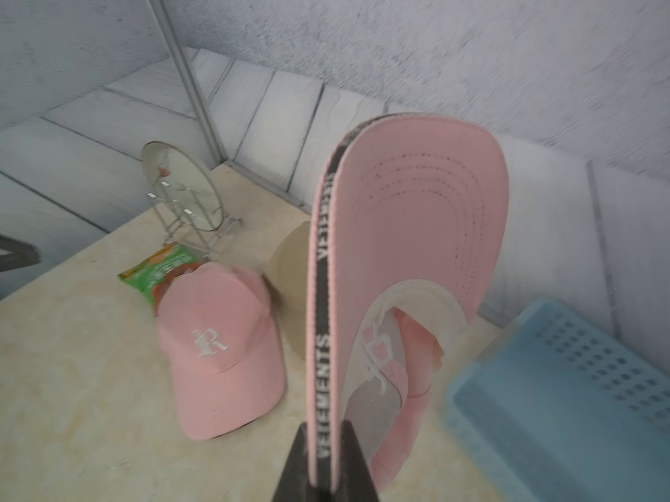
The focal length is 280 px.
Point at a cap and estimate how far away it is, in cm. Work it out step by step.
Pixel: (217, 333)
Endpoints: (170, 360), (276, 333)
Span in pixels = √((276 - 170)² + (360 - 333)²) = 109 px
Actual span ≈ 16.0 cm
Depth = focal length × actual span / span in pixels = 280 × 16.0 / 109 = 41.1 cm
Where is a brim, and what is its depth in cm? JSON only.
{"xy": [223, 400], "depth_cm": 38.8}
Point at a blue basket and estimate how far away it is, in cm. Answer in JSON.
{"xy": [575, 424], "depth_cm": 34.6}
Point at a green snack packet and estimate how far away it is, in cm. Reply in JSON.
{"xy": [173, 262], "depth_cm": 52.1}
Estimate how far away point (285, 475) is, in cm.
7.0
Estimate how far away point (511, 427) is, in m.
0.353
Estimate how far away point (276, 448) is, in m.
0.372
